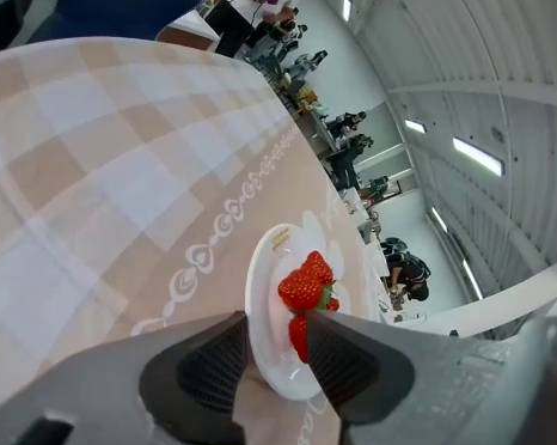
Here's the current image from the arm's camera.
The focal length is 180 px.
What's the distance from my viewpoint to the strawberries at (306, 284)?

13.1 centimeters

